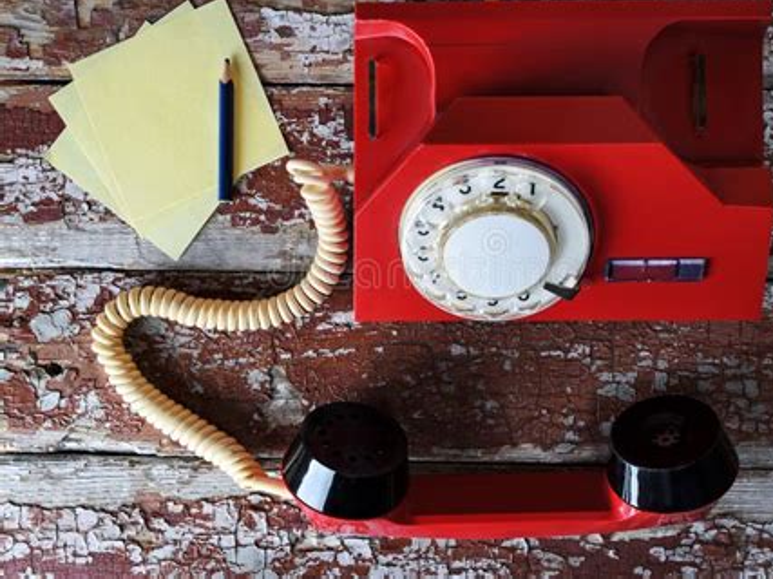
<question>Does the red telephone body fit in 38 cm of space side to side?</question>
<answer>Yes.</answer>
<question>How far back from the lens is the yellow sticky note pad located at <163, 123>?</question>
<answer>Approximately 90.4 cm.</answer>
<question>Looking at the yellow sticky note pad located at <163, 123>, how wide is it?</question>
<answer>I'd say 10.5 cm.</answer>
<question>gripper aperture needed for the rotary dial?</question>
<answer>Something like 8.2 cm.</answer>
